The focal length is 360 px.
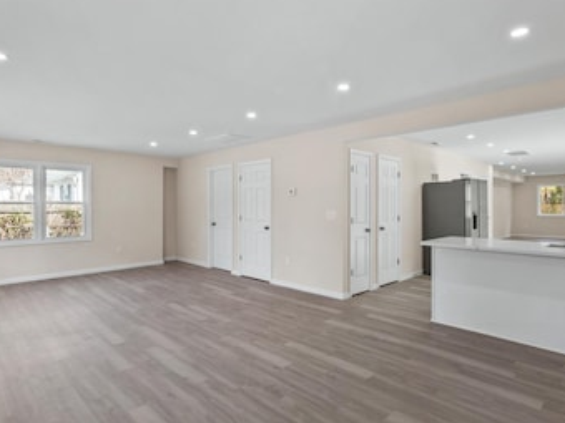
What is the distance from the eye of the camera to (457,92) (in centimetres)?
355

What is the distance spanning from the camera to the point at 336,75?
10.5ft

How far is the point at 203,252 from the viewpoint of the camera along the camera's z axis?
26.0ft

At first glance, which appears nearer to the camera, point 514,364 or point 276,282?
point 514,364

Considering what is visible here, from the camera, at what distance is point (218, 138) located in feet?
20.1

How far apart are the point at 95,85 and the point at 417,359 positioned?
3.95 meters

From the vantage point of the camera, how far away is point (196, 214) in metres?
8.10

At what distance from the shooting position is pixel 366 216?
5.61 m

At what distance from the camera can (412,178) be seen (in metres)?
6.60

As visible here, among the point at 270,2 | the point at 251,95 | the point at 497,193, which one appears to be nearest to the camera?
the point at 270,2

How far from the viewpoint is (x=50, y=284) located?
20.9ft

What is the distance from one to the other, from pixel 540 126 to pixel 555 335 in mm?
3124

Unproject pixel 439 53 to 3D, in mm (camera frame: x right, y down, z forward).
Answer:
(1231, -1226, 2706)

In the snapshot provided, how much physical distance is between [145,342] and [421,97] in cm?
381

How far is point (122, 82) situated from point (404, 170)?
476 centimetres

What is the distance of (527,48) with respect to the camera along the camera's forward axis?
2.56m

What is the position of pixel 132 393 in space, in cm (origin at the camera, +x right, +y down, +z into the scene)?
(-108, 133, 267)

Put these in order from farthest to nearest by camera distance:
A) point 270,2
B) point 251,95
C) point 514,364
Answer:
point 251,95
point 514,364
point 270,2

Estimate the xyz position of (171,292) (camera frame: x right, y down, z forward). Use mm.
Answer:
(-1677, 1254, 5641)

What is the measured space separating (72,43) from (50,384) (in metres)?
2.56

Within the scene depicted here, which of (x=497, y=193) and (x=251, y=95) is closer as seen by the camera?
(x=251, y=95)

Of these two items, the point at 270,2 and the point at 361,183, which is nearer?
the point at 270,2

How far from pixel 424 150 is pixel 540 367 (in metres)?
4.73
